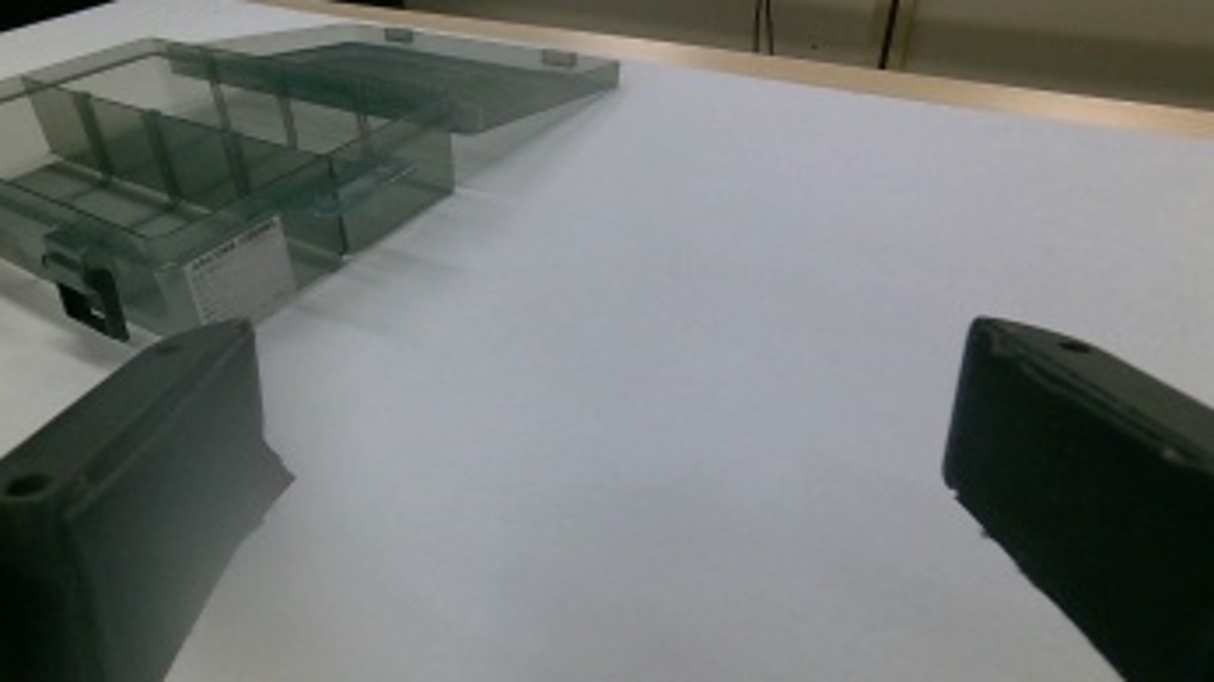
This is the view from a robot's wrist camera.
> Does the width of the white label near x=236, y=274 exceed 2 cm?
yes
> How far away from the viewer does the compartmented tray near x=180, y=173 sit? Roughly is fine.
30 cm
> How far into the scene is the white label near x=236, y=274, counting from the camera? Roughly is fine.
23 cm
